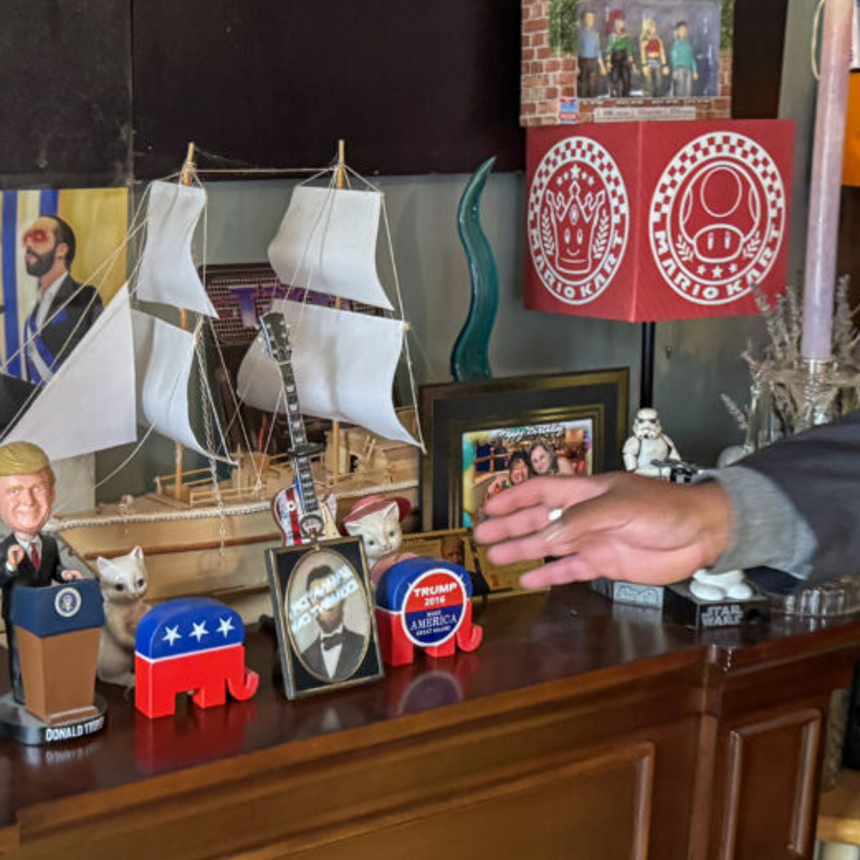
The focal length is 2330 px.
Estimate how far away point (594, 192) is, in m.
1.729
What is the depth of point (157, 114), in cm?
162.4
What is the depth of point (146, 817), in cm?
137.4
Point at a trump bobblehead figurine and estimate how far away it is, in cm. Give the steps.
Position in the image: (25, 539)
Opposite edges: (22, 442), (22, 702)
Apparent size = 702 − 442 = 260 px
Physical size ≈ 15.5 cm
Depth = focal length × physical size ÷ apparent size = 2330 × 15.5 ÷ 260 = 138.9 cm
